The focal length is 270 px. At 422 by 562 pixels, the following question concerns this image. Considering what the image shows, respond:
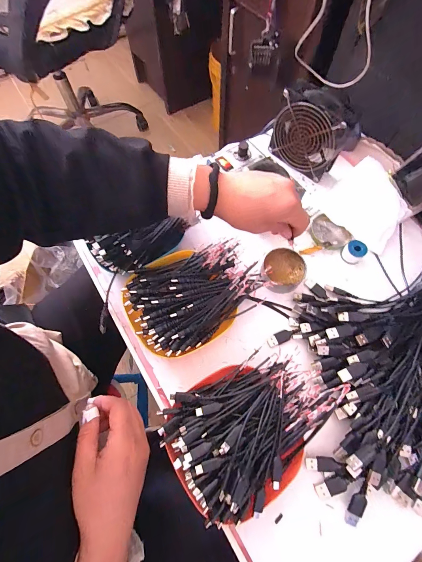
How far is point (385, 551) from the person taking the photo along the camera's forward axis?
28.5 cm

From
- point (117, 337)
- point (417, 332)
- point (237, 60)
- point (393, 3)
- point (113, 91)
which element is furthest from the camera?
point (113, 91)

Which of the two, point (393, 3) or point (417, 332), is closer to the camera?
point (417, 332)

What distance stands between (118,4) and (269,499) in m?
1.26

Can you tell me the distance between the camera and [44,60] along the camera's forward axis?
0.77 metres

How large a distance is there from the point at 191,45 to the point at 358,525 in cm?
130.8

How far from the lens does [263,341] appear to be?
1.217 ft

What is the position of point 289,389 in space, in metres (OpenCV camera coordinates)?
(0.089, 0.123, 0.304)

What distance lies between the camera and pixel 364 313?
370 mm

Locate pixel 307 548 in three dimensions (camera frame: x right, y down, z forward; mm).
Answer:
(103, 285, 286)

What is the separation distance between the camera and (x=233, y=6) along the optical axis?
67.5 centimetres

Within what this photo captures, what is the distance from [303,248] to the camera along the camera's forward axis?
0.43m

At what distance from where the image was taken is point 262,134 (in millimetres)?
534

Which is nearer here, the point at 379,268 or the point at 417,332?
the point at 417,332

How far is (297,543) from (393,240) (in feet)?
1.42

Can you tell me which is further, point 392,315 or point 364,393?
point 392,315

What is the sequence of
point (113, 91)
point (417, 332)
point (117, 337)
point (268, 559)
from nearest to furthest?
point (268, 559), point (417, 332), point (117, 337), point (113, 91)

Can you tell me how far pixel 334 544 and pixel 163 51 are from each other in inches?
52.83

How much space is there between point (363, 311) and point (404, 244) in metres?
0.16

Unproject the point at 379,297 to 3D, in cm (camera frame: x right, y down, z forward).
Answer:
(24.4, 2.4, 38.8)

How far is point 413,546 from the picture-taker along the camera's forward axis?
0.29 metres

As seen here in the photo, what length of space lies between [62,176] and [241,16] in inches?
29.76

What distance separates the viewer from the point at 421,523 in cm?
29.2
